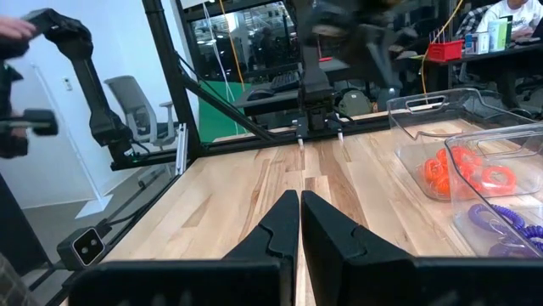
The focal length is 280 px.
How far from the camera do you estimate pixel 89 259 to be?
39.0 cm

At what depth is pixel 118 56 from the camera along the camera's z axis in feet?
9.821

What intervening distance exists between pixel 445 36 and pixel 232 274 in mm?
3151

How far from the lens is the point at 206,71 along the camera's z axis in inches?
142.60

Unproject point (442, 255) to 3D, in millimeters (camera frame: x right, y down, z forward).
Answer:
(190, 113, 305)

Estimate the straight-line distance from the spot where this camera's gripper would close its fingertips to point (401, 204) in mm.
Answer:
354

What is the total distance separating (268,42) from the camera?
11.215 ft

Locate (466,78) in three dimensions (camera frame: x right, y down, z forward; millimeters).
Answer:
(1861, -723, 2620)

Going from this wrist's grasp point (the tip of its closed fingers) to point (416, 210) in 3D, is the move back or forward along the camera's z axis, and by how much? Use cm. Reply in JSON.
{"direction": "forward", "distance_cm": 27.9}

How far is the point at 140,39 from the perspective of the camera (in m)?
3.130

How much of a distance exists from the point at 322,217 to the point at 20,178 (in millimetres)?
3607

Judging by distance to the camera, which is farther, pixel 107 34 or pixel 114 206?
pixel 107 34

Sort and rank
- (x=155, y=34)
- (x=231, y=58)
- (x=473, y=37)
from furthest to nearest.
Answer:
(x=231, y=58)
(x=473, y=37)
(x=155, y=34)

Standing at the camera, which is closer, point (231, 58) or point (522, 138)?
point (522, 138)

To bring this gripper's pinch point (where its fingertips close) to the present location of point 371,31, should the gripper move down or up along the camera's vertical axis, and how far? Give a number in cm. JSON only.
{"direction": "up", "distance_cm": 17.6}

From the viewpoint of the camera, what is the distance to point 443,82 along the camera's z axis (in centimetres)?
250.7

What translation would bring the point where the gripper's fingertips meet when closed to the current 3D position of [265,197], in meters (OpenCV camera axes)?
(-0.024, 0.062, 0.402)

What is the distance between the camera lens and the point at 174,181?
2.229ft

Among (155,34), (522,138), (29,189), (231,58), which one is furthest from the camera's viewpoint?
(231,58)

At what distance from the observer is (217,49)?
11.485ft

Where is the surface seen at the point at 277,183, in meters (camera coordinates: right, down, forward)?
(0.011, 0.058, 0.557)

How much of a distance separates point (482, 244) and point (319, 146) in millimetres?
435

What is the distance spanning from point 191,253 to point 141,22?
11.319ft

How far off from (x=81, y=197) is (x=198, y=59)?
2093 mm

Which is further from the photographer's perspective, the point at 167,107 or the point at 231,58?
the point at 231,58

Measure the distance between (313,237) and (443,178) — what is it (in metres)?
0.406

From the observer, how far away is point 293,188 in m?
0.524
